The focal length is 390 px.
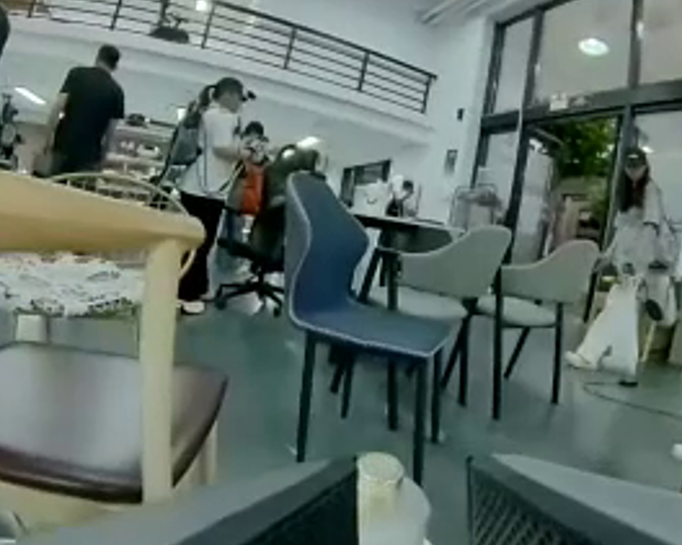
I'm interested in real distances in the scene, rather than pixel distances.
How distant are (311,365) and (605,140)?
4.881m

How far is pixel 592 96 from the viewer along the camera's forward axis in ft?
13.053

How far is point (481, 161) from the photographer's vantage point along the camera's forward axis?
19.006ft

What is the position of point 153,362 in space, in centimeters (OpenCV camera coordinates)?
(-15.7, 7.4, 31.7)

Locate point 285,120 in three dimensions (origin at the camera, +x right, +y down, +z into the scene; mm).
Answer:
(-957, -2473, 6243)

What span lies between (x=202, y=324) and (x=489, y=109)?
547.7cm

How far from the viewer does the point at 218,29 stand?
5.189 metres

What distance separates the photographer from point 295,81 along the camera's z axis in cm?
556.7

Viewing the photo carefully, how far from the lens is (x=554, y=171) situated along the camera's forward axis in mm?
4817

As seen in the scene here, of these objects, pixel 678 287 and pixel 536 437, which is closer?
pixel 536 437

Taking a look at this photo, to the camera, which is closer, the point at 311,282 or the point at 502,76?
the point at 311,282

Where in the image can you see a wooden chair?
(40,391)

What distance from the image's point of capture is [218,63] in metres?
5.080

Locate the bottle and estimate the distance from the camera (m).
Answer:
(386, 507), 0.190 m

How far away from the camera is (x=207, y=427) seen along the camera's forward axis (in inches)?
19.53

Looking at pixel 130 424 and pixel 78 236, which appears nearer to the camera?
pixel 78 236

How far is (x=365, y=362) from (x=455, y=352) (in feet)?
1.726

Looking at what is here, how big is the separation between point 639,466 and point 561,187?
177.19 inches

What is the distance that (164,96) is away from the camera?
18.028 feet
